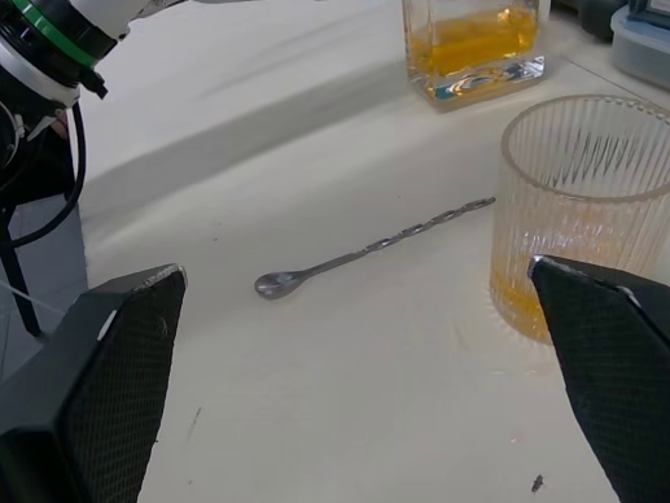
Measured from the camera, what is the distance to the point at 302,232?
1.035 ft

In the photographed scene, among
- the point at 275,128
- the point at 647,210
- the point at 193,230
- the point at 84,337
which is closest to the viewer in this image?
the point at 84,337

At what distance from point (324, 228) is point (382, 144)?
9.0 centimetres

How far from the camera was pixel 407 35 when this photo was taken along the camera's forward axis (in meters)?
0.365

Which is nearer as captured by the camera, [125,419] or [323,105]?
[125,419]

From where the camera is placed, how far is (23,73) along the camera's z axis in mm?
267

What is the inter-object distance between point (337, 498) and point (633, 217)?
15.5 centimetres

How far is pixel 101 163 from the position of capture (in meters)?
0.395

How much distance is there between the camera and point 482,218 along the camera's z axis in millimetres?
304

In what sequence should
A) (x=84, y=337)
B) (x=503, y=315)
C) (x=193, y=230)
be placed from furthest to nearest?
(x=193, y=230)
(x=503, y=315)
(x=84, y=337)

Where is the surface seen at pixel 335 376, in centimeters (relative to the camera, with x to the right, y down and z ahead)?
(0.0, 6.0, 24.6)

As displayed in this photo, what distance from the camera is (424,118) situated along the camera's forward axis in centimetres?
38.0

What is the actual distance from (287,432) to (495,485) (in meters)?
0.090

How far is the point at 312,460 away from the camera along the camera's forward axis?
0.220 meters

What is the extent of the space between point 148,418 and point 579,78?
1.324 ft

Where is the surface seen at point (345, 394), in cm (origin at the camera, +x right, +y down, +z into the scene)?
(0.5, 6.7, 23.9)

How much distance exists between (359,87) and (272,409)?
28.2 cm

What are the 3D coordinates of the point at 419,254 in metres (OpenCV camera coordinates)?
(0.047, 0.002, 0.291)

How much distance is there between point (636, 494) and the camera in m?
0.075

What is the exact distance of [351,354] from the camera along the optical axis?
254 millimetres

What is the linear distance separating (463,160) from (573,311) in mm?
264

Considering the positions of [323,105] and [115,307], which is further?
[323,105]

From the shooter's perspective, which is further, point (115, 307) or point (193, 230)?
point (193, 230)
